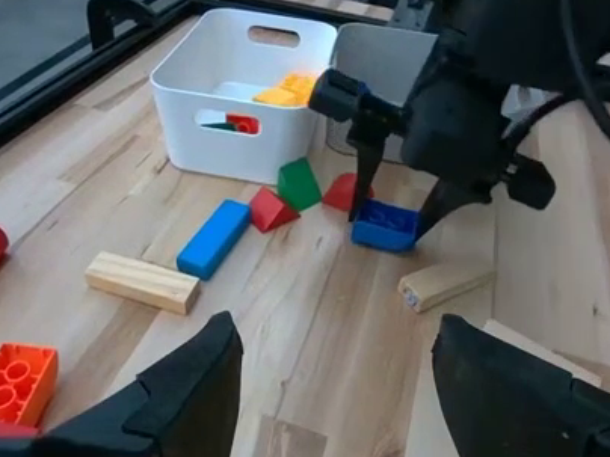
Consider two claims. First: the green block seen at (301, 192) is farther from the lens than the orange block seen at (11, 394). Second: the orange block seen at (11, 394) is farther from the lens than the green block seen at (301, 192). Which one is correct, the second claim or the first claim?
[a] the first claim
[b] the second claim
[a] the first claim
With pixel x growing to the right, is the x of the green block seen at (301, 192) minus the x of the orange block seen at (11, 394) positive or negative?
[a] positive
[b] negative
[a] positive
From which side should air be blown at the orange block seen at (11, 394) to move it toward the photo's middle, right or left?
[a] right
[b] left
[b] left
